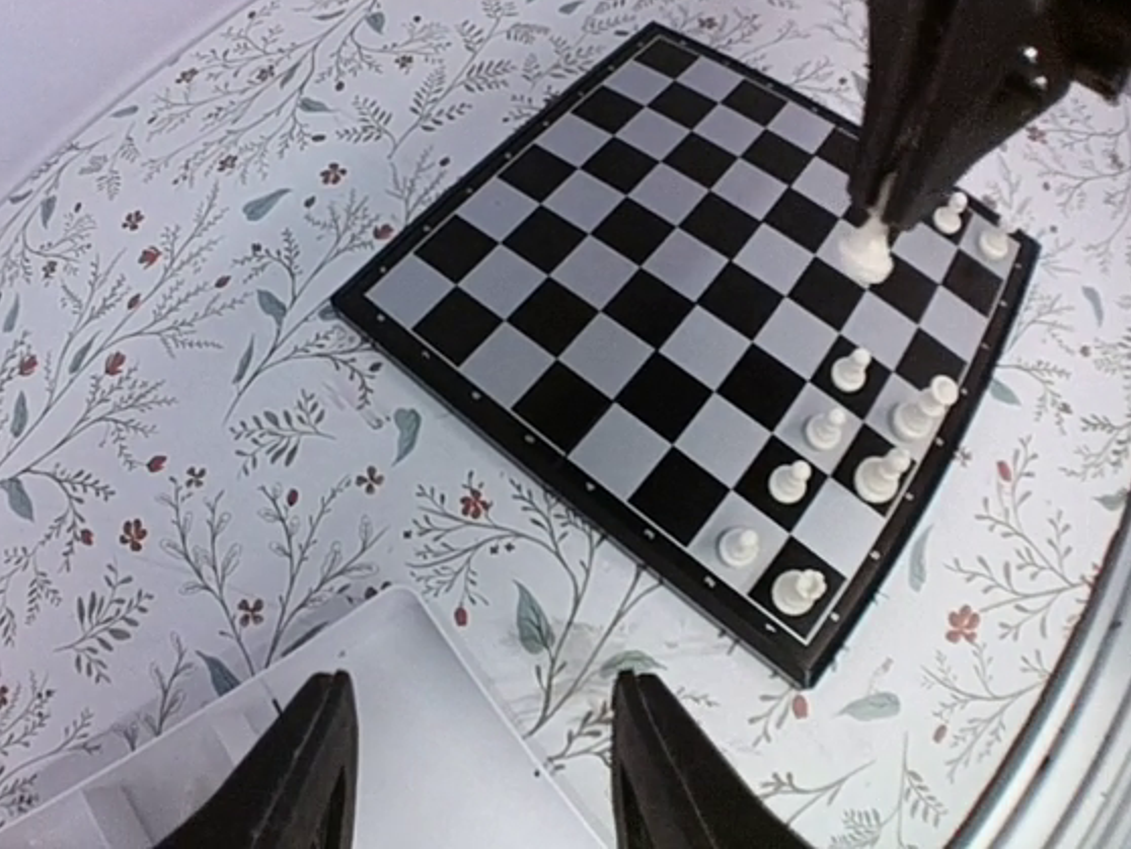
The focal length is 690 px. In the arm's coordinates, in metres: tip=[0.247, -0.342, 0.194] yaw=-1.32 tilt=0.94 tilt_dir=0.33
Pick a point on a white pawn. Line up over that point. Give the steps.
White pawn: pixel (848, 371)
Spot straight below the gripper: (535, 698)
Offset right in the picture ≈ 0.146 m
Offset up in the picture ≈ 0.128 m
Picture right, in the arm's axes = (cos(yaw), sin(yaw)) = (cos(-1.32), sin(-1.32)) = (0.248, -0.969)
Picture up, in the arm's axes = (-sin(yaw), cos(yaw)) = (0.969, 0.248)
Move = offset right * picture right + offset up * picture up = 0.146 * (0.248, -0.969) + 0.128 * (0.969, 0.248) = (0.160, -0.110) m
Target = tip + move = (0.247, -0.342) + (0.160, -0.110) = (0.407, -0.452) m
Length of the move = sqrt(0.160^2 + (-0.110)^2) = 0.194 m
Lined up before the move (within 0.02 m)? 0.194 >= 0.02, so no
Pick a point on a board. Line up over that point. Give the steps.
Board: pixel (629, 302)
Spot straight below the gripper: (535, 698)
Offset right in the picture ≈ 0.049 m
Offset up in the picture ≈ 0.172 m
Picture right, in the arm's axes = (cos(yaw), sin(yaw)) = (cos(-1.32), sin(-1.32)) = (0.248, -0.969)
Picture up, in the arm's axes = (-sin(yaw), cos(yaw)) = (0.969, 0.248)
Move = offset right * picture right + offset up * picture up = 0.049 * (0.248, -0.969) + 0.172 * (0.969, 0.248) = (0.179, -0.005) m
Target = tip + move = (0.247, -0.342) + (0.179, -0.005) = (0.426, -0.347) m
Length of the move = sqrt(0.179^2 + (-0.005)^2) = 0.179 m
Lined up before the move (within 0.02 m)? 0.179 >= 0.02, so no
